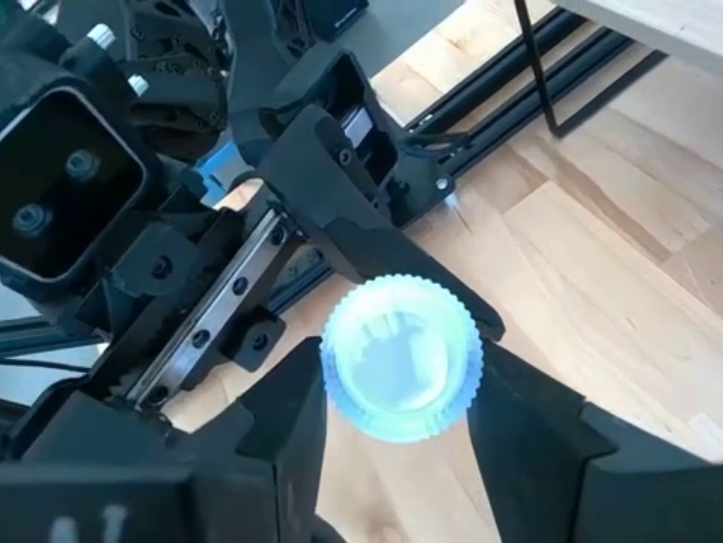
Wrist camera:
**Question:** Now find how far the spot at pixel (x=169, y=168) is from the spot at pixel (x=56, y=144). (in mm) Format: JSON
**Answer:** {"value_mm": 34}

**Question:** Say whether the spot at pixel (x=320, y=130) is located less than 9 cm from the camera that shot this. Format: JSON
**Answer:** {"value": false}

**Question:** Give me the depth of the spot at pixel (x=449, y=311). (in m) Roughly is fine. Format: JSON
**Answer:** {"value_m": 0.09}

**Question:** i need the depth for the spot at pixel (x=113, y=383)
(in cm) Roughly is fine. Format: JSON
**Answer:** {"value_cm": 14}

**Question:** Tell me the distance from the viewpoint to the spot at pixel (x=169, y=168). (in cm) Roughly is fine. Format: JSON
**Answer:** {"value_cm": 15}

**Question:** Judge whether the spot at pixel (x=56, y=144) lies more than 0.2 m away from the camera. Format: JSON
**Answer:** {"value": false}

